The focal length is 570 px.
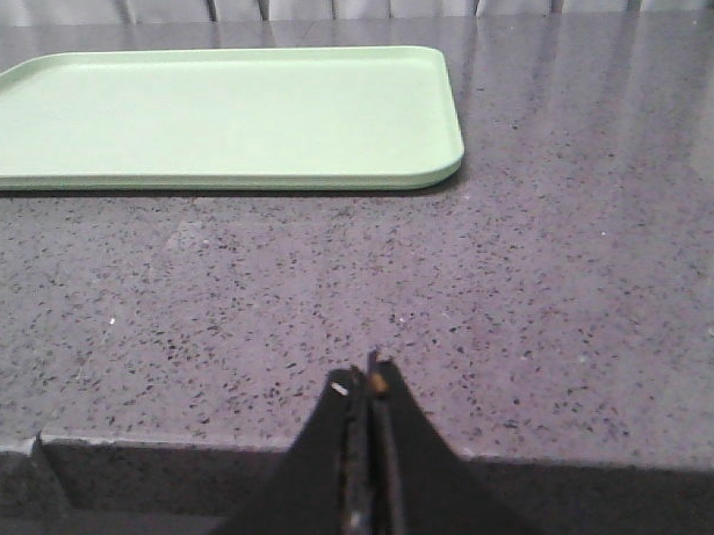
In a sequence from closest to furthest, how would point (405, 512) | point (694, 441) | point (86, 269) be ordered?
point (405, 512)
point (694, 441)
point (86, 269)

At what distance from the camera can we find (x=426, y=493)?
71 millimetres

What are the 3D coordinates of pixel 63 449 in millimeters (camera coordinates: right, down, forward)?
(-93, 57, 183)

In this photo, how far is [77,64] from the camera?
537 millimetres

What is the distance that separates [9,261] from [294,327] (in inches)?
5.84

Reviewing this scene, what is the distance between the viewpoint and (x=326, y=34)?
0.644 metres

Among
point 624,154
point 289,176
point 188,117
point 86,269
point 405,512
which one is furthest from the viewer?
point 188,117

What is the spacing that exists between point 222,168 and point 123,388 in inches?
6.79

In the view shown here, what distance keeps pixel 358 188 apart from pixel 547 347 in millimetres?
141

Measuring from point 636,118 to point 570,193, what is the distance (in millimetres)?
128

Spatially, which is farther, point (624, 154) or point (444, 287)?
point (624, 154)

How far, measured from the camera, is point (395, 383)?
0.104 meters

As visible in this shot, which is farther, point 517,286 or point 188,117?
point 188,117

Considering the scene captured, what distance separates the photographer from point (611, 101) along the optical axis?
0.419 meters

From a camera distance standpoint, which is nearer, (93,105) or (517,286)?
(517,286)

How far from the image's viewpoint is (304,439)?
0.282 ft

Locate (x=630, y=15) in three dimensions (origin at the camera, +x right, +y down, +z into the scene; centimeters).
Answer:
(31.3, -28.8, 65.4)

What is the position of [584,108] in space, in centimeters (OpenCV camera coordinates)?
(16.2, -11.4, 40.9)

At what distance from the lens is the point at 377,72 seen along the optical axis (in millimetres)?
493

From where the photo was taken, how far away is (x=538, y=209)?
0.291 m

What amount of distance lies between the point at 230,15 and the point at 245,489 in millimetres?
670

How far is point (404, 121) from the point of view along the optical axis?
39.5cm

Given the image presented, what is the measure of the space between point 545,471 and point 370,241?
0.438ft
